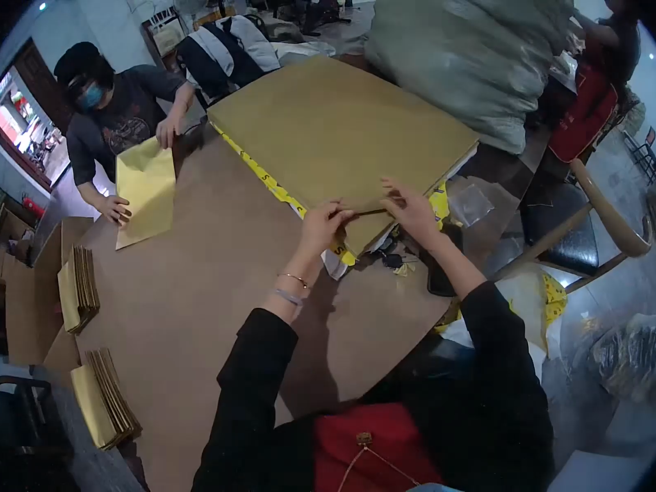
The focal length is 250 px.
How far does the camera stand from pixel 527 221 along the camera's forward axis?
648 millimetres

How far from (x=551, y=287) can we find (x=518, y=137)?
55.3cm

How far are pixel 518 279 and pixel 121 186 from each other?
1.55 m

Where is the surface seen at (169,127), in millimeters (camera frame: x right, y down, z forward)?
(-497, -375, 612)

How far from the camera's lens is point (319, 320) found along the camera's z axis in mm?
485

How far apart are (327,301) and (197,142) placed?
2.174 feet

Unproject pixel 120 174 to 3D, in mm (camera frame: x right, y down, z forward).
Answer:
(-703, -246, 611)

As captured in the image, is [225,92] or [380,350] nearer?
[380,350]

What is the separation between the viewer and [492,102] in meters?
0.54

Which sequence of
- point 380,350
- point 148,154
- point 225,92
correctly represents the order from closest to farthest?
point 380,350 < point 148,154 < point 225,92

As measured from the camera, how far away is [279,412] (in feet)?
1.25

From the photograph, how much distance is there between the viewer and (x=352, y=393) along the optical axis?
0.42 m

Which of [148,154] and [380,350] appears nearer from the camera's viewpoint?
[380,350]

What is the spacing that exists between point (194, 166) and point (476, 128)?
2.814 ft

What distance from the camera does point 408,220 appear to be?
0.42 m

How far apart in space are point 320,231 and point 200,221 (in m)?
0.42

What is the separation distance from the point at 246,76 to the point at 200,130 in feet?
1.31

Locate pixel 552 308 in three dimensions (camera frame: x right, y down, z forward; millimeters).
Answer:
(964, 264, 728)

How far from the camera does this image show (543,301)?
74.4cm

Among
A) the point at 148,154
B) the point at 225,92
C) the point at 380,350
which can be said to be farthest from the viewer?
the point at 225,92

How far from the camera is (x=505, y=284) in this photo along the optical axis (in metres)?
0.86

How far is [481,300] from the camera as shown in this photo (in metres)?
0.35

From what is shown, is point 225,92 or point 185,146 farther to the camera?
point 225,92
